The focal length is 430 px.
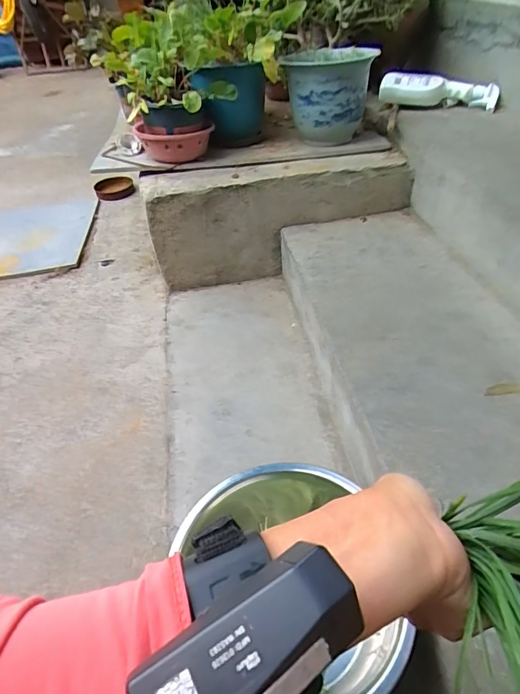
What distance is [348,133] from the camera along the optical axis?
3.308 feet

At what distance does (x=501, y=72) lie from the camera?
1.161m

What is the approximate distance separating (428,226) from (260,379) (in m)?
0.510

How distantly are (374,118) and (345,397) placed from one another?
2.853 feet

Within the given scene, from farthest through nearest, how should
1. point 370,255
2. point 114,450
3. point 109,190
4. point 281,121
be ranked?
point 109,190 > point 281,121 > point 370,255 > point 114,450

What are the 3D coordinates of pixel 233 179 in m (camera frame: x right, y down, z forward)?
(-0.060, -0.376, 0.955)

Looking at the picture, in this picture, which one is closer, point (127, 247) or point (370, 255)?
point (370, 255)

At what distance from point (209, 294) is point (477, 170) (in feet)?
2.079

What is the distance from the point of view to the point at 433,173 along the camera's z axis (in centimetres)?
88.7

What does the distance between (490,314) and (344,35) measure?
854 millimetres

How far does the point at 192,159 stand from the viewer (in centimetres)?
96.5

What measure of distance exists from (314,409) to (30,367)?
0.627 metres

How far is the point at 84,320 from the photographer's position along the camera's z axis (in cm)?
104.8

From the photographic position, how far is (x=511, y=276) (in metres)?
0.715

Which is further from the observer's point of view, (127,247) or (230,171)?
(127,247)

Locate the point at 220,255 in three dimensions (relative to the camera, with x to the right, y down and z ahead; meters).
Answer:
(-0.095, -0.222, 1.034)

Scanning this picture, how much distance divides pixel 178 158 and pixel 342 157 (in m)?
0.394

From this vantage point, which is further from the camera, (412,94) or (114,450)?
(412,94)

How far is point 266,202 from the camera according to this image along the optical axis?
0.962 metres

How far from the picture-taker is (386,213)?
1.010 metres

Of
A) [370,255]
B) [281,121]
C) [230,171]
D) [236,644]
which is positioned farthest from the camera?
[281,121]

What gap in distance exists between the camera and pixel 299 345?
0.907 m

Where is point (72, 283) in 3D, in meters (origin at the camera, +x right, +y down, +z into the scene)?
(-0.511, -0.174, 1.158)
